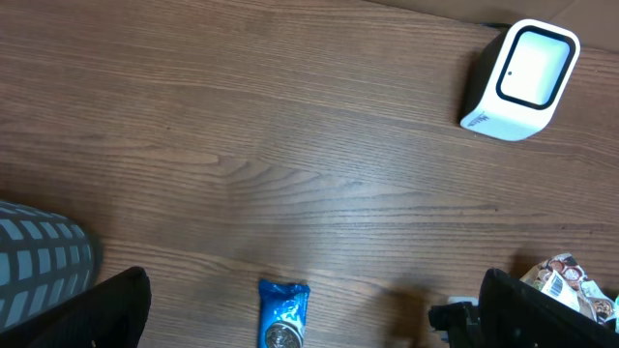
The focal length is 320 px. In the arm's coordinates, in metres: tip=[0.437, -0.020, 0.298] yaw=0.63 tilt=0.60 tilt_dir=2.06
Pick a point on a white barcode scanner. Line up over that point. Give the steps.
White barcode scanner: pixel (527, 59)
Where the gripper would land: (286, 235)
Error right in the image: about 0.271 m
Error up in the image: about 0.206 m
Image right, in the arm's axes = (cos(yaw), sin(yaw)) = (cos(0.63), sin(0.63)) = (0.808, 0.589)
Image up, in the arm's axes = (-sin(yaw), cos(yaw)) = (-0.589, 0.808)
Move = error right * image right + error up * image up = 0.271 * (0.808, 0.589) + 0.206 * (-0.589, 0.808) = (0.098, 0.326) m
New position = tip + move = (0.437, -0.020) + (0.098, 0.326) = (0.535, 0.306) m
Distance to move = sqrt(0.098^2 + 0.326^2) = 0.340 m
Lined up already (within 0.02 m)? 0.340 >= 0.02, so no
